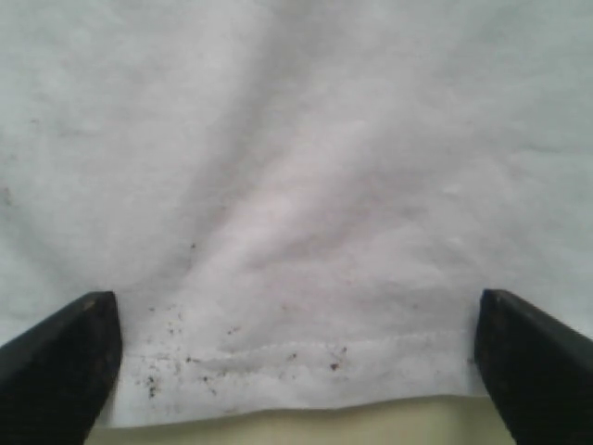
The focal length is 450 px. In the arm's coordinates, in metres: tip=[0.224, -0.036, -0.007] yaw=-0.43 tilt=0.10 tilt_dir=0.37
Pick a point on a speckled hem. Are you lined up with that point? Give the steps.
Speckled hem: pixel (279, 357)
Spot straight below the gripper: (301, 323)
Gap right in the image ≈ -0.006 m
Gap up in the image ≈ -0.008 m
Image right, in the arm's axes = (cos(yaw), sin(yaw)) = (cos(-0.43), sin(-0.43)) = (0.909, -0.417)
Image up, in the arm's axes = (-sin(yaw), cos(yaw)) = (0.417, 0.909)
Move = gap right * image right + gap up * image up = -0.006 * (0.909, -0.417) + (-0.008) * (0.417, 0.909) = (-0.009, -0.005) m
Target = tip + move = (0.224, -0.036) + (-0.009, -0.005) = (0.215, -0.041) m
Distance to move = sqrt((-0.009)^2 + (-0.005)^2) = 0.010 m
Lined up (within 0.02 m)? 0.010 < 0.02, so yes
